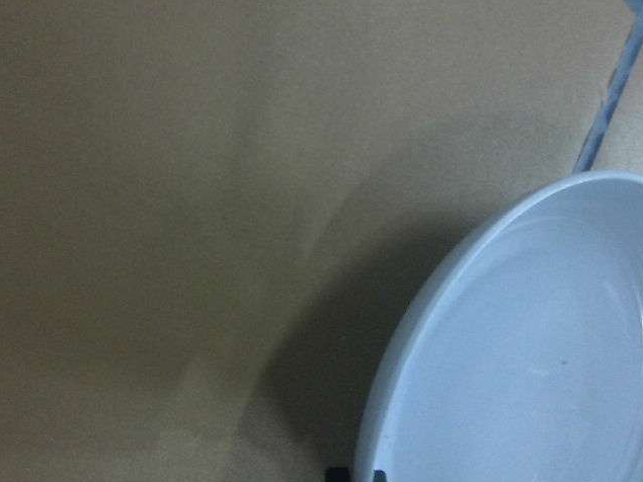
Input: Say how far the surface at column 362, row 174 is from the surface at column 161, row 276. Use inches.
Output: 2.8in.
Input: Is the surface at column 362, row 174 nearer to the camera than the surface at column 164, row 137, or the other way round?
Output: The surface at column 164, row 137.
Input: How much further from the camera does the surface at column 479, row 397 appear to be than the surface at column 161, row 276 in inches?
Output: 2.2in.
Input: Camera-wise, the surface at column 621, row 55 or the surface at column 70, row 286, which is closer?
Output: The surface at column 70, row 286.
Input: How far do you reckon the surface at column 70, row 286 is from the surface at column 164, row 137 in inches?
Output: 1.8in.
